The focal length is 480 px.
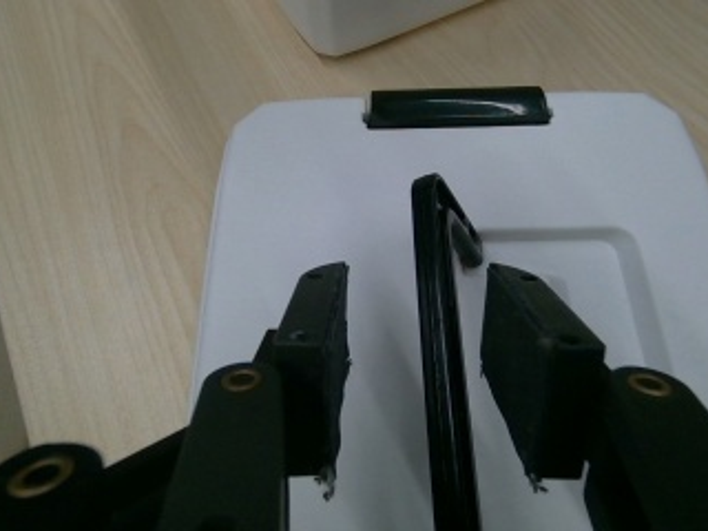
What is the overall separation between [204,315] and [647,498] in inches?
5.21

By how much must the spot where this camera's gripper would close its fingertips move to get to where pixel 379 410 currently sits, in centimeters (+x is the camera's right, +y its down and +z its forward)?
(-0.5, 3.6, 3.0)

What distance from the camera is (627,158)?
0.558 feet

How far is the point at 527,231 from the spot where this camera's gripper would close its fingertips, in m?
0.07

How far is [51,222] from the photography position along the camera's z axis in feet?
0.67

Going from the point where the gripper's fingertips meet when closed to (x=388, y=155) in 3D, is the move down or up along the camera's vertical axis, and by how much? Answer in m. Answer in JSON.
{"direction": "up", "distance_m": 0.046}

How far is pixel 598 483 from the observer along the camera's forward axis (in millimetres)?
66

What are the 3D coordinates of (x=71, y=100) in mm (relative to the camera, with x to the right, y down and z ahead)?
(-132, -78, 229)

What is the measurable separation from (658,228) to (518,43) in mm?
124

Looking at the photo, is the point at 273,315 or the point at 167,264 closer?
the point at 273,315

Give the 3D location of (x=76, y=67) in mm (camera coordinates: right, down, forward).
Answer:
(-135, -97, 237)

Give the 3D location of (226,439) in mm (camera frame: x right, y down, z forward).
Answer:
(-16, 22, 61)

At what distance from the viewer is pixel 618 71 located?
0.22 meters

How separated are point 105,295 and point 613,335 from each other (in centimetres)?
18.4

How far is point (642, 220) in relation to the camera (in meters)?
0.16

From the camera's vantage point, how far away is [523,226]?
0.16 m

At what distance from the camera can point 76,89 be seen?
232mm

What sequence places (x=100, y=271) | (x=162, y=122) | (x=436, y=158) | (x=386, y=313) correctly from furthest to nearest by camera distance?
(x=162, y=122) > (x=100, y=271) > (x=436, y=158) > (x=386, y=313)

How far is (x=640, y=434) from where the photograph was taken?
0.193ft

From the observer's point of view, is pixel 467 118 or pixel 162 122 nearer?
pixel 467 118

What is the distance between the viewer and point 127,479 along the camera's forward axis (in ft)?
0.21

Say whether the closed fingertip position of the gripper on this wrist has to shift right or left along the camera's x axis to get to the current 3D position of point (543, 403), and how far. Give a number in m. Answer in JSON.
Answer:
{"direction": "right", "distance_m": 0.017}

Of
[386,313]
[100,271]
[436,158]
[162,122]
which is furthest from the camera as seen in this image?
[162,122]

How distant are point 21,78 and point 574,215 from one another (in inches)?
10.16

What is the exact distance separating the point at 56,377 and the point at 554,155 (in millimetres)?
198

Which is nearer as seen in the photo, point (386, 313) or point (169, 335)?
point (386, 313)

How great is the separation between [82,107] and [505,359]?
8.92 inches
